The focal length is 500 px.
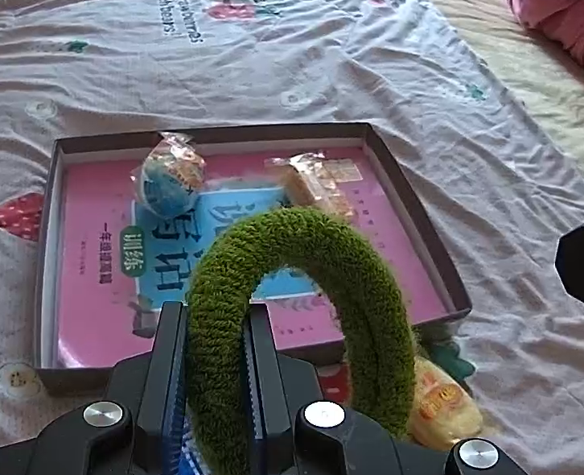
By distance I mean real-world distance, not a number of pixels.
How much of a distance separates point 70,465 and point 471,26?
954 millimetres

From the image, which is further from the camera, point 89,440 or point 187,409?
point 187,409

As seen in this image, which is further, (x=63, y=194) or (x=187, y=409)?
(x=63, y=194)

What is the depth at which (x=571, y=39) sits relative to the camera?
78.2cm

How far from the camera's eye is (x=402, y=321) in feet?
0.45

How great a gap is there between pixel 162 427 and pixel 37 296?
26.6cm

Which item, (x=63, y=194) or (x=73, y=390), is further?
(x=63, y=194)

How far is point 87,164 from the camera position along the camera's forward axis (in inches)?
16.70

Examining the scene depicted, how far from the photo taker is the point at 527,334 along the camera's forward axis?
37.3 cm

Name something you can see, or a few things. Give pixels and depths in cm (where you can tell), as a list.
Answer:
- crinkly wrapped sweet [171,181]: 37.2 cm
- wrapped cake bar [316,185]: 41.4 cm
- shallow box [421,237]: 41.6 cm
- fuzzy green ring [308,249]

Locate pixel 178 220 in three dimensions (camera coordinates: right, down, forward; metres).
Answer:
(-0.094, -0.013, 0.403)

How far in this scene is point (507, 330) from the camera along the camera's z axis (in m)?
0.37

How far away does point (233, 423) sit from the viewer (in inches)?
4.31

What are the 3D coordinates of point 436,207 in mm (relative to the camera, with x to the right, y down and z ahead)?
(140, -27, 465)

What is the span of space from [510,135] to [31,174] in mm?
544

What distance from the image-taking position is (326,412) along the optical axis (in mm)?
86

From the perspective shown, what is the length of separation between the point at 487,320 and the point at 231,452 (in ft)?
1.06

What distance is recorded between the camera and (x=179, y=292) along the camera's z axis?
358 millimetres
